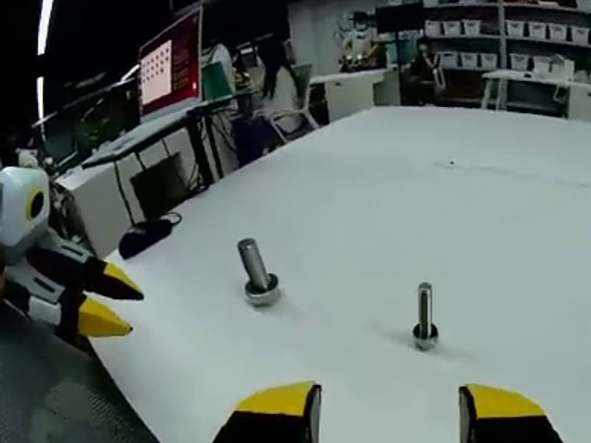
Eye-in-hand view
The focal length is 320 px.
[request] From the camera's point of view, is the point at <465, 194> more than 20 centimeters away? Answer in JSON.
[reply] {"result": true}
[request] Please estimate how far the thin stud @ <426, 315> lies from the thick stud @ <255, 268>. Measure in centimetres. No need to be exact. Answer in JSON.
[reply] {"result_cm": 17}
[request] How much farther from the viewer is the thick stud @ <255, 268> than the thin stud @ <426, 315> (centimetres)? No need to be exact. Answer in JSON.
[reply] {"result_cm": 10}
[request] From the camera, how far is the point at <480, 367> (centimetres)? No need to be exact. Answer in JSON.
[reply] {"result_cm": 19}
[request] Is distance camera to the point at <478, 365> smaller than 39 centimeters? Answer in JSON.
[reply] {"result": true}
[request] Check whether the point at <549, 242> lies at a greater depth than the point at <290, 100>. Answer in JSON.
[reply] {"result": false}
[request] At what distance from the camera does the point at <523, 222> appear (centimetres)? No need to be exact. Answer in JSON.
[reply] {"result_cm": 33}
